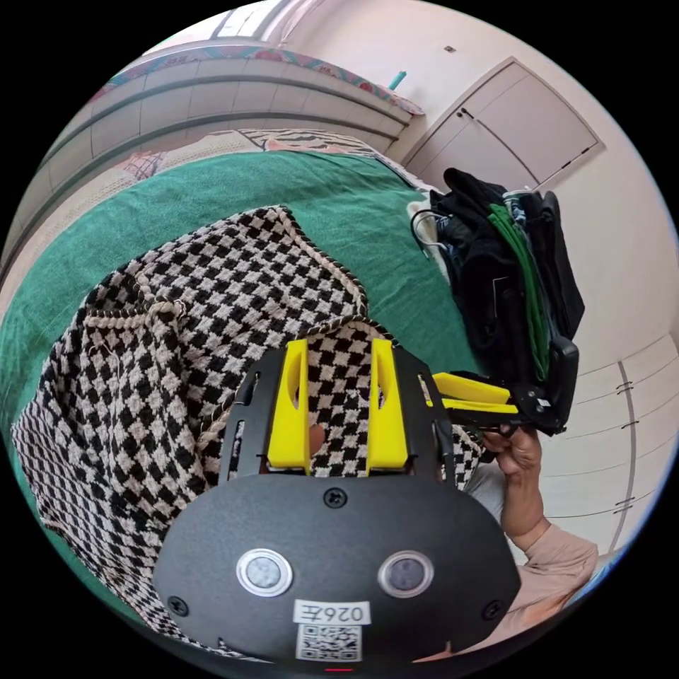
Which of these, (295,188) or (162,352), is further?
(295,188)

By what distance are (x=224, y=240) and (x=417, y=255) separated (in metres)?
0.442

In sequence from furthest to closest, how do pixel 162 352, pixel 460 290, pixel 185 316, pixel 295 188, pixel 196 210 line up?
pixel 460 290, pixel 295 188, pixel 196 210, pixel 185 316, pixel 162 352

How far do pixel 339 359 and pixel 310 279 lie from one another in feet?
0.395

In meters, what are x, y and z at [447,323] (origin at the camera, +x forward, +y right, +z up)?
(0.427, 0.249, 0.052)

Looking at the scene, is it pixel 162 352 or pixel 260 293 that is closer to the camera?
pixel 162 352

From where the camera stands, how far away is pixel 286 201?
333 millimetres

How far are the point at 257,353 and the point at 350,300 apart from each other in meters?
0.146

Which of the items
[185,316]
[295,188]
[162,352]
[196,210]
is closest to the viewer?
[162,352]

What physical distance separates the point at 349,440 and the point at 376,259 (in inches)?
13.33

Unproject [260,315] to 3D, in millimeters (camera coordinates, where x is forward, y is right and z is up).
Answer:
(227, -97, 36)

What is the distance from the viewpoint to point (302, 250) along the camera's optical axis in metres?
0.279

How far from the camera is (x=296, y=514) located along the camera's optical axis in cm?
4.3

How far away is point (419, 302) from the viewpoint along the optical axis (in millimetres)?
402

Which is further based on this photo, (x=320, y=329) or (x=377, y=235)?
(x=377, y=235)

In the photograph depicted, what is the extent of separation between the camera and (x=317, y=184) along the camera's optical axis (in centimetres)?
38.5

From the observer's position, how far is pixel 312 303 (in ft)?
0.854

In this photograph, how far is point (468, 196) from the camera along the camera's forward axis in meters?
0.344

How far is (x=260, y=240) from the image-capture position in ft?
0.842

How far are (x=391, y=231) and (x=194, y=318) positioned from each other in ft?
1.533

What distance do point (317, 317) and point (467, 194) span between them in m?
0.484

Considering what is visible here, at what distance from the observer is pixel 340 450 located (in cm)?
22.8

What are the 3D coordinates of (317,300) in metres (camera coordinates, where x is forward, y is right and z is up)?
(0.265, -0.032, 0.062)
